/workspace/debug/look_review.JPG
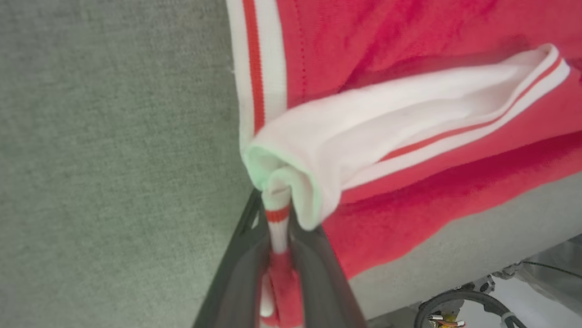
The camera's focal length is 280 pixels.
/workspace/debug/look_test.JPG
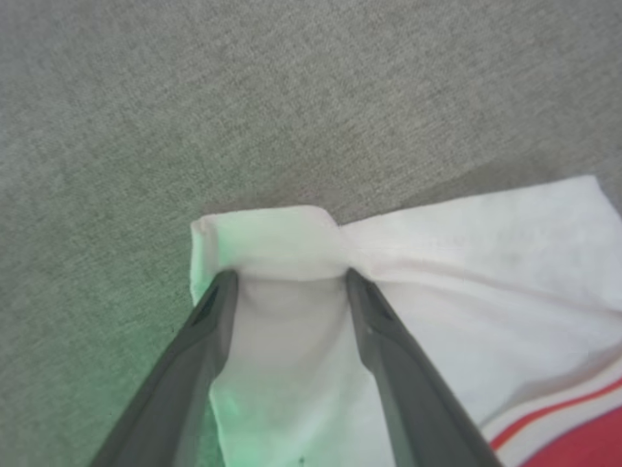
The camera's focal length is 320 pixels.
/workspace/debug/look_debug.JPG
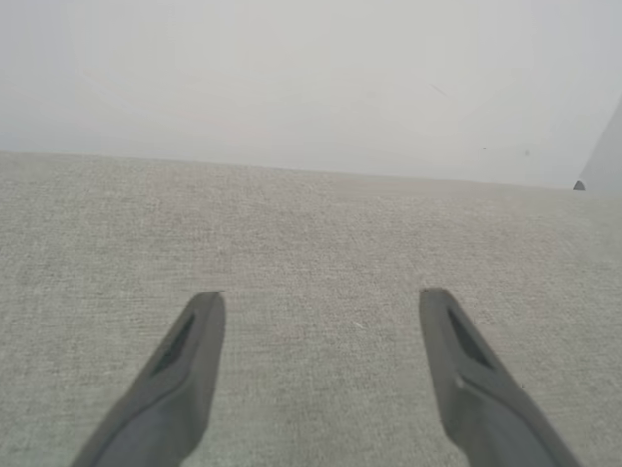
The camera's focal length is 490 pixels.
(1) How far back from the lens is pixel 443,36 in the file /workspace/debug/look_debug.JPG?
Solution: Approx. 52.9 cm.
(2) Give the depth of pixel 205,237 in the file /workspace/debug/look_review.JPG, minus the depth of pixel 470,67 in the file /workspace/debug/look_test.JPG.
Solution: 2.6 cm.
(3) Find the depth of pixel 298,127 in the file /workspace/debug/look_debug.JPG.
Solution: Approx. 56.3 cm.
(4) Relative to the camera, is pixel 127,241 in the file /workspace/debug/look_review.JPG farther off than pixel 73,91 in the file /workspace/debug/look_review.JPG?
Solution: Yes.
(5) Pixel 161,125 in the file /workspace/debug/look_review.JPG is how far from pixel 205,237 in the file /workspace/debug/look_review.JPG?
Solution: Approx. 6.0 cm.
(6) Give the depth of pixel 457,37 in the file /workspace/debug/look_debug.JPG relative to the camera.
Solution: Approx. 53.1 cm.
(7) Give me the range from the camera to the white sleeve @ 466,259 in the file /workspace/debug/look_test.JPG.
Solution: Approx. 10.8 cm.
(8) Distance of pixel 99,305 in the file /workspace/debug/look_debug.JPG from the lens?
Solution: Approx. 20.0 cm.
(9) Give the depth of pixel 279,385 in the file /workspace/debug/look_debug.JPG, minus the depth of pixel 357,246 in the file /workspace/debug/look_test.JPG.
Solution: 7.3 cm.
